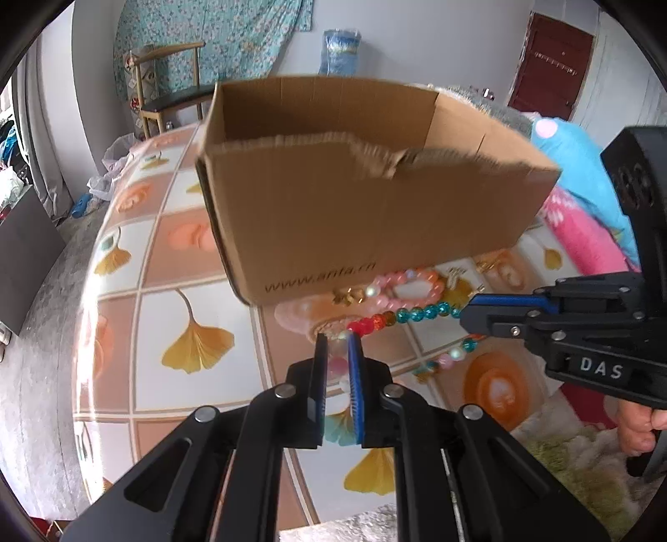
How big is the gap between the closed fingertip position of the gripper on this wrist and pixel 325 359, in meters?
0.031

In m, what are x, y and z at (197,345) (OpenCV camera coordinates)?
(-0.094, 0.044, 0.154)

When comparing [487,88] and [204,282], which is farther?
[487,88]

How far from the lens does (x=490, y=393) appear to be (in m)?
0.152

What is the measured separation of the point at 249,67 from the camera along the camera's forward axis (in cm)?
118.1

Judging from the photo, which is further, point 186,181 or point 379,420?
point 186,181

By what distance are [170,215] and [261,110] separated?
0.165 metres

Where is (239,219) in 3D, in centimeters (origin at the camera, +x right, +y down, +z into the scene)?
(-4.3, -2.8, 10.8)

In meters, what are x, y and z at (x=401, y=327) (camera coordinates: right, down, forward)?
(0.048, 0.034, 0.181)

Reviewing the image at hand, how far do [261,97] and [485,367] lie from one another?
0.359m

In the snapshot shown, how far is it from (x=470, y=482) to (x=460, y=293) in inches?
7.13

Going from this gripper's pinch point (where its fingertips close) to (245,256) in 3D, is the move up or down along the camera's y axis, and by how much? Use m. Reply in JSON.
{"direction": "up", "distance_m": 0.047}

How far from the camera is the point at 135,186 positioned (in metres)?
0.256

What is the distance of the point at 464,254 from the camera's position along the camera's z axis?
0.223 metres

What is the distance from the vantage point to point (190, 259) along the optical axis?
197 mm

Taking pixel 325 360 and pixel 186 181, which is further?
pixel 186 181

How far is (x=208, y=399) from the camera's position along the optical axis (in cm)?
13.4

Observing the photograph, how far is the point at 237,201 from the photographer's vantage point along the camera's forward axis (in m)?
0.100

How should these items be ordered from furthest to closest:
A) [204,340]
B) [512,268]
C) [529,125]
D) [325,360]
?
[529,125]
[512,268]
[204,340]
[325,360]

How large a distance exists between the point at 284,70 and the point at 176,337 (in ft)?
6.170

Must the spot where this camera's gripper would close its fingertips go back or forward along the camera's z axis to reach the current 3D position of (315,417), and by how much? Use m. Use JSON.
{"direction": "back", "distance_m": 0.057}

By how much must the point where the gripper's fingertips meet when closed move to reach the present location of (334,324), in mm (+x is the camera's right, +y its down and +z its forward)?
(0, -5, 47)

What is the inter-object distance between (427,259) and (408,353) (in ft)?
0.263

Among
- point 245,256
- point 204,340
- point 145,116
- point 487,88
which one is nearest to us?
point 245,256

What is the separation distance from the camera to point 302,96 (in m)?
0.258

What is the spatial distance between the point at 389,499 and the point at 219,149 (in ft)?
0.636

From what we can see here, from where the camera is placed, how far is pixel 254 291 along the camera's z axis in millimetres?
156
